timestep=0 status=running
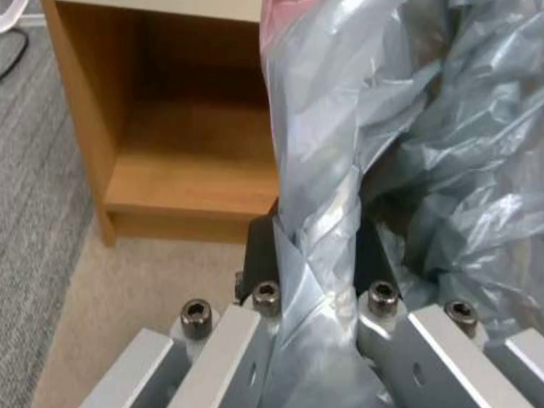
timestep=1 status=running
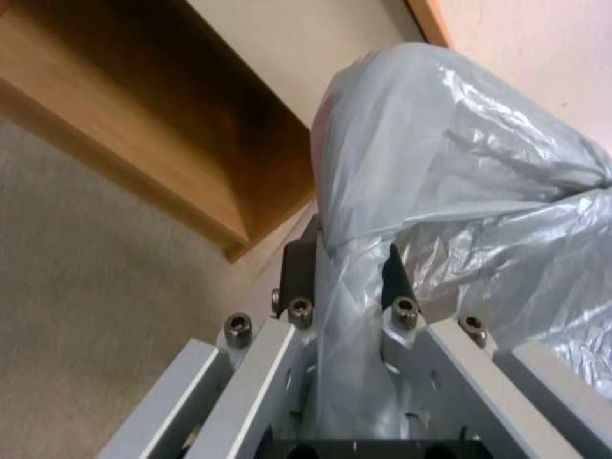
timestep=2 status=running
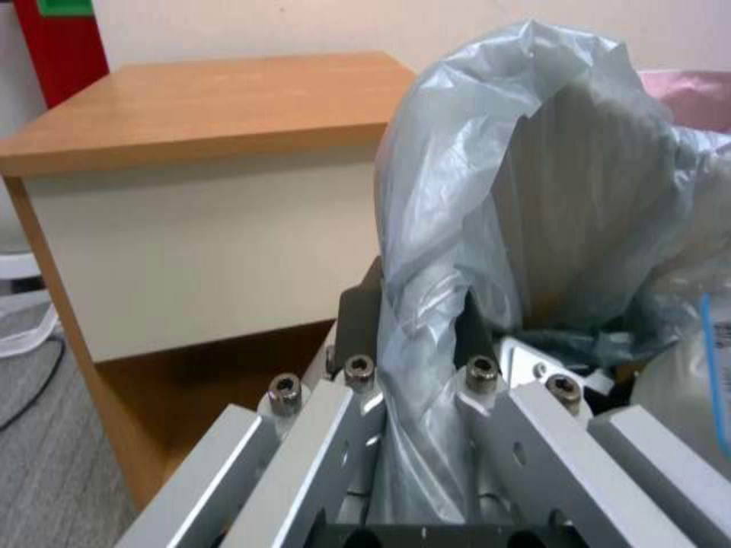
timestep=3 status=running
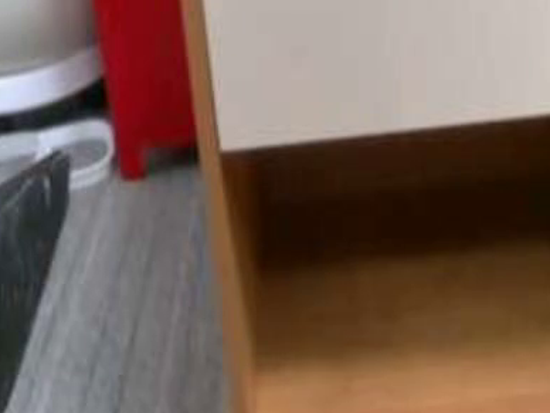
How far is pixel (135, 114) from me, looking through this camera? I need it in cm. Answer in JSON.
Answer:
{"result_cm": 96.8}
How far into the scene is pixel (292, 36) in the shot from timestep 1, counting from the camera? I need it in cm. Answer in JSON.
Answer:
{"result_cm": 30.1}
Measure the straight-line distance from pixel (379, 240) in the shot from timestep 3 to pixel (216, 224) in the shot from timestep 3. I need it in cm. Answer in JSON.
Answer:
{"result_cm": 29.2}
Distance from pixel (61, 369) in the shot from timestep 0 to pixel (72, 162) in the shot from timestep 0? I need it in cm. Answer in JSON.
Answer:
{"result_cm": 28.3}
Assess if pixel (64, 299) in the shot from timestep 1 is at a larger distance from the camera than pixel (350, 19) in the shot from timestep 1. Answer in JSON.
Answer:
{"result": true}
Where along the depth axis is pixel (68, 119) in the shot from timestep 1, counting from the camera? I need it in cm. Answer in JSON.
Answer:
{"result_cm": 37.9}
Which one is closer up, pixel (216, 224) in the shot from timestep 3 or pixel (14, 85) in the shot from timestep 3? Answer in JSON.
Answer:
{"result": "pixel (216, 224) in the shot from timestep 3"}
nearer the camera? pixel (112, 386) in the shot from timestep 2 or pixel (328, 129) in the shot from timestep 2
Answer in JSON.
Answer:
{"result": "pixel (328, 129) in the shot from timestep 2"}
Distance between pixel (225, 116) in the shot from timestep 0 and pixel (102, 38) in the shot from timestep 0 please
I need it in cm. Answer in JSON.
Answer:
{"result_cm": 20.8}
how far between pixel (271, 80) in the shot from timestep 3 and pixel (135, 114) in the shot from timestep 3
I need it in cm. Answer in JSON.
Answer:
{"result_cm": 58.1}
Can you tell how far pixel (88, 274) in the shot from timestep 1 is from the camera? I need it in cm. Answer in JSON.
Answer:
{"result_cm": 40.3}
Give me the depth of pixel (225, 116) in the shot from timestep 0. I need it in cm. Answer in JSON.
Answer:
{"result_cm": 59.2}
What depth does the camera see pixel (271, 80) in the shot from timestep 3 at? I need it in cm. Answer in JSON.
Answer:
{"result_cm": 42.2}
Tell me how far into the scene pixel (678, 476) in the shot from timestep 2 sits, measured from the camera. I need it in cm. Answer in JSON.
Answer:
{"result_cm": 6.6}
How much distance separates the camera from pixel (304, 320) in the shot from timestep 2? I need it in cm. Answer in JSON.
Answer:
{"result_cm": 39.8}
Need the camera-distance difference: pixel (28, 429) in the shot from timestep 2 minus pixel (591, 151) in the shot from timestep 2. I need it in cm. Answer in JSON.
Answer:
{"result_cm": 51.2}
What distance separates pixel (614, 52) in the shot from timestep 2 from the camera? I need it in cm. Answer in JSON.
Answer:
{"result_cm": 11.9}
